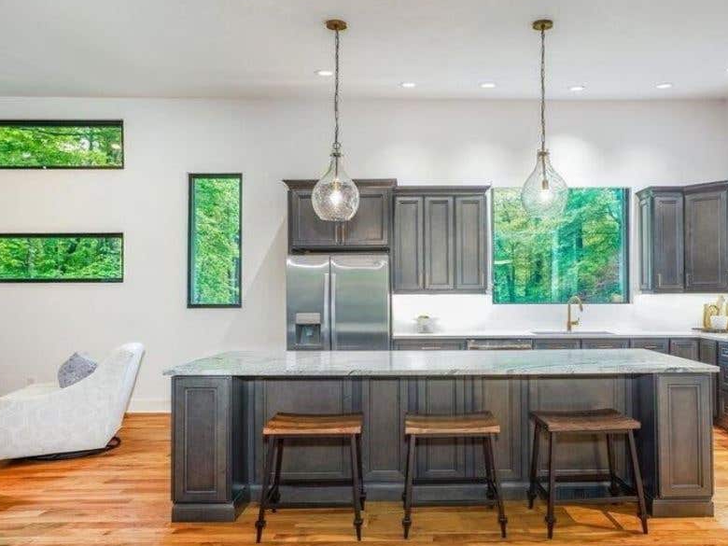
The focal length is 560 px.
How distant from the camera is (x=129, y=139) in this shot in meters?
6.23

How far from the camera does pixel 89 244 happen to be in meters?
6.28

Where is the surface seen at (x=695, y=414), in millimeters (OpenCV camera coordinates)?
(1823, 780, 2836)

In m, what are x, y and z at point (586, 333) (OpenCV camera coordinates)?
(2.16, 0.59, 5.16)

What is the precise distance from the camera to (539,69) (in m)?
4.81

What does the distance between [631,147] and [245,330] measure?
14.7 feet

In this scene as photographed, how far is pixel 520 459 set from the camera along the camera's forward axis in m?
3.21

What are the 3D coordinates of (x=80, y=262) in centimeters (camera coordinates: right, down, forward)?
(-287, -10, 627)

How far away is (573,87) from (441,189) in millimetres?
1611

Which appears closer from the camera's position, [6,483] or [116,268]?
[6,483]

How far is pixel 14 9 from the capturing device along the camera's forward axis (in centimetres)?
425

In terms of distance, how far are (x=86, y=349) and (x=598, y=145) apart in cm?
574

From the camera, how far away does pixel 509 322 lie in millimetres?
5764

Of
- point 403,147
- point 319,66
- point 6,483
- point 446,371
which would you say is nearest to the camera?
point 446,371

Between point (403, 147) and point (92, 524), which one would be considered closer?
point (92, 524)

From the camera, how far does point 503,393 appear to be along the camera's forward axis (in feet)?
10.6

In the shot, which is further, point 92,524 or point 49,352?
point 49,352

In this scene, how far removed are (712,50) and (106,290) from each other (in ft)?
20.1

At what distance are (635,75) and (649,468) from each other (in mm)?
3570

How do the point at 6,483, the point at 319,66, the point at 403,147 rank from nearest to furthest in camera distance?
the point at 6,483, the point at 319,66, the point at 403,147

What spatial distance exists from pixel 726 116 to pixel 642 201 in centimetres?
128

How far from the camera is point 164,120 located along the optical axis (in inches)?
244

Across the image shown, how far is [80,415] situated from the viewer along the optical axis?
178 inches
